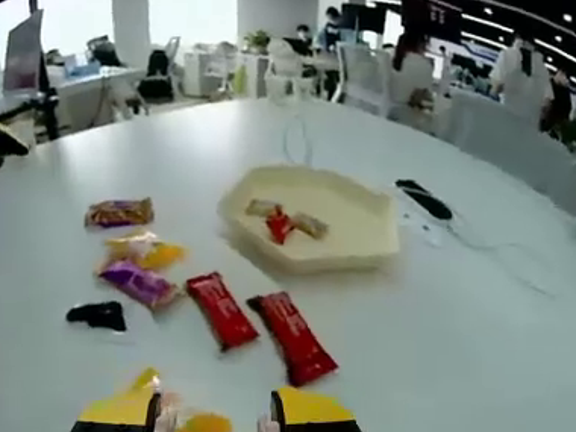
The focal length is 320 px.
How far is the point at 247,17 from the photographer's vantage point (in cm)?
517.3

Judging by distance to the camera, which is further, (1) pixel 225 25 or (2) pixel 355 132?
(1) pixel 225 25

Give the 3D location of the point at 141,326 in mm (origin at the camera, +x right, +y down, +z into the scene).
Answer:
(-116, 90, 229)

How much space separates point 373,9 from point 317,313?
159.14 inches

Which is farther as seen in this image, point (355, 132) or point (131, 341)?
point (355, 132)

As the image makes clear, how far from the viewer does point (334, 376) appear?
0.220 metres

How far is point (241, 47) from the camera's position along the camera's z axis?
4.261m

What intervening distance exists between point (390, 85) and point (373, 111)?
0.223m

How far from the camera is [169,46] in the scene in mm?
2252

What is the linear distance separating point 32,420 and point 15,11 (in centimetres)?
490.7

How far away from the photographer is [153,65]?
225.3cm

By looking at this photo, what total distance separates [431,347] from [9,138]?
421 mm

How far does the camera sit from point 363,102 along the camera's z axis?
7.041 feet

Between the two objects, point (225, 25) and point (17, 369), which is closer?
point (17, 369)

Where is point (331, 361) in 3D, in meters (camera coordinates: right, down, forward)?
(0.036, 0.106, 0.220)

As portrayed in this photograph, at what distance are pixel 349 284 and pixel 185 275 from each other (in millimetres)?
161

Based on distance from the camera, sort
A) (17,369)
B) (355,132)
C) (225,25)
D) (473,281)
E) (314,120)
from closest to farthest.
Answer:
(17,369)
(473,281)
(355,132)
(314,120)
(225,25)

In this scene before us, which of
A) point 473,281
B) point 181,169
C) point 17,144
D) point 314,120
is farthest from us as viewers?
point 314,120

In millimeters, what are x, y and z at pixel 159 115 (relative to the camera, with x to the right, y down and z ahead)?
(-329, -275, 779)

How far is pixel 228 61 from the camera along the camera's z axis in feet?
13.781

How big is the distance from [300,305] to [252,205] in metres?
0.156

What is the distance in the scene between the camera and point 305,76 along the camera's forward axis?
3.538 meters

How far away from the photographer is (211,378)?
0.203 meters
